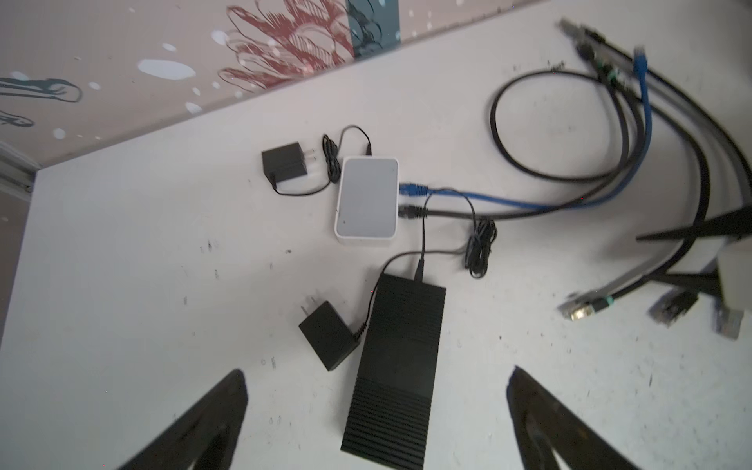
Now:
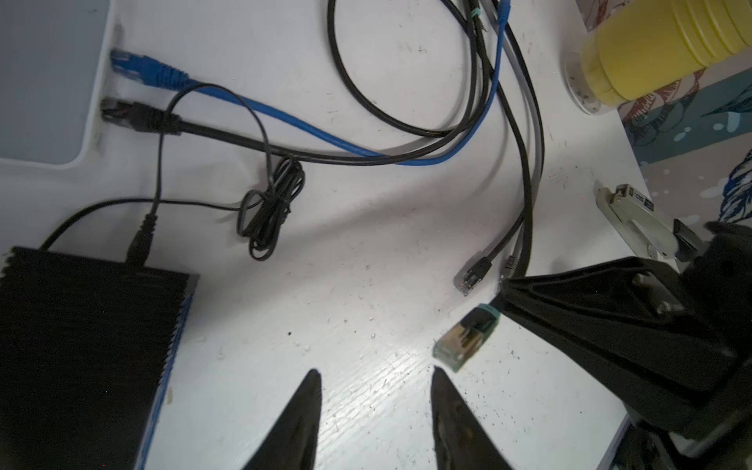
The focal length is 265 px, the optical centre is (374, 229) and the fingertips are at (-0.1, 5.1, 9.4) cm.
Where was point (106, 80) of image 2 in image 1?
[398, 198]
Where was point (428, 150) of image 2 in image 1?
[592, 193]
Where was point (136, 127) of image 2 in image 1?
[409, 217]
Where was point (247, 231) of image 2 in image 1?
[468, 263]
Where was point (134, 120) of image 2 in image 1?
[409, 214]
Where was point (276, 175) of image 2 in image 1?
[479, 230]
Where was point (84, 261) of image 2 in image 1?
[402, 279]
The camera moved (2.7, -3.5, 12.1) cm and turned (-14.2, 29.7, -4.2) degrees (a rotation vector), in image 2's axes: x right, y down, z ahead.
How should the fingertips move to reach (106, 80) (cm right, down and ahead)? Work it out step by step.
Match in image 1: (398, 198)
Lens distortion: small
Without the rotation = (398, 198) rotated by (14.2, -29.7, 4.2) degrees = (255, 116)
Parallax in x = 255 - 106 = 149 px
Pixels from centre = 255 - 374 = -119 px
Depth = (focal length * move right - pixels from centre * move ahead) / parallax = (265 * 2.7 - (-119) * 12.1) / 149 = (715.5 - (-1439.9)) / 149 = 2155.4 / 149 = 14.5 cm
Right of the camera: about -14.7 cm
Down from the camera: about -7.7 cm
From the fingertips = (right, down, depth) - fingertips = (-14.7, -7.7, 14.5) - (-0.1, 5.1, 9.4) = (-14.6, -12.8, 5.1) cm
Is that point where the fingertips would close? no
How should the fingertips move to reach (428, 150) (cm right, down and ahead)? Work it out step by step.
Match in image 1: (592, 193)
Lens distortion: small
Without the rotation = (592, 193) rotated by (14.2, -29.7, 4.2) degrees = (428, 147)
Parallax in y = 147 - 150 = -3 px, too small to triangulate
Depth: about 23.2 cm
Right of the camera: about 4.7 cm
Down from the camera: about -6.4 cm
From the fingertips = (right, down, depth) - fingertips = (4.7, -6.4, 23.2) - (-0.1, 5.1, 9.4) = (4.8, -11.5, 13.8) cm
Is that point where the fingertips would close? no
